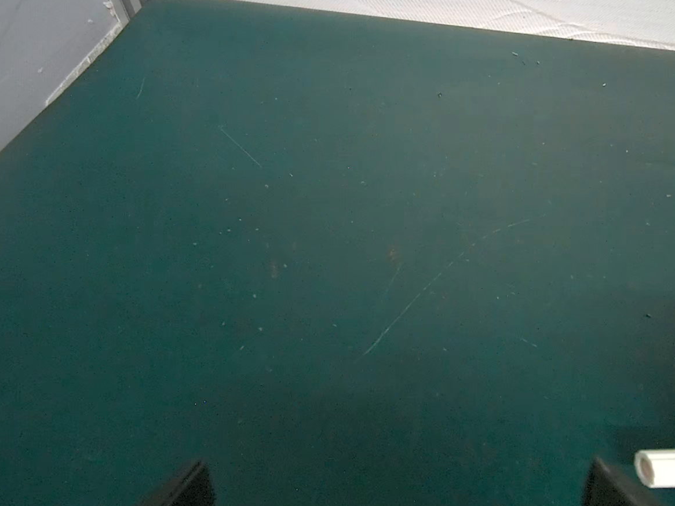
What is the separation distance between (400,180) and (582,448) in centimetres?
16.7

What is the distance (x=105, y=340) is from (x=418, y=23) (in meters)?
0.364

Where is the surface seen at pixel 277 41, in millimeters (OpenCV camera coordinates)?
(-50, -177, 370)

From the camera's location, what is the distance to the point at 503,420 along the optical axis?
0.152m

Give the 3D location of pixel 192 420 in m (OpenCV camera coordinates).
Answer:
(-0.057, 0.064, 0.168)

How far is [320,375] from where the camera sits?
0.173m

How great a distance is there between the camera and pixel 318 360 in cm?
17.7

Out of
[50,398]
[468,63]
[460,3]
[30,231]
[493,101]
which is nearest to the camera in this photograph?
[50,398]

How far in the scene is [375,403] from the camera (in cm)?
16.3

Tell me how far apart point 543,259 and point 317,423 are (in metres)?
0.142

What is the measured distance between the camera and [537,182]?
23.5 centimetres

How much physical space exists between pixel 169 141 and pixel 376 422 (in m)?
0.224

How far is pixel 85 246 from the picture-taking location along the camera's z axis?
23.1cm

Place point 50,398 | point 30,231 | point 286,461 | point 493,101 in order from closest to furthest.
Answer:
point 286,461 → point 50,398 → point 30,231 → point 493,101

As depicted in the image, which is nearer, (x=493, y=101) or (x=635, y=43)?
(x=493, y=101)

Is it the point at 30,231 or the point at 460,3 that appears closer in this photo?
the point at 30,231

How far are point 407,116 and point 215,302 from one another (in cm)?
18.3

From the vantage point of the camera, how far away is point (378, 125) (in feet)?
0.926

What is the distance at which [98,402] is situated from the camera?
17.7cm

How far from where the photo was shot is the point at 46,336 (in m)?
0.199

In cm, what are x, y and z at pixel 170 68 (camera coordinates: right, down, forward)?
(-13.2, -14.1, 35.1)

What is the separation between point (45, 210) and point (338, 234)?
0.553 ft

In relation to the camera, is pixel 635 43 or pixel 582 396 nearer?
pixel 582 396
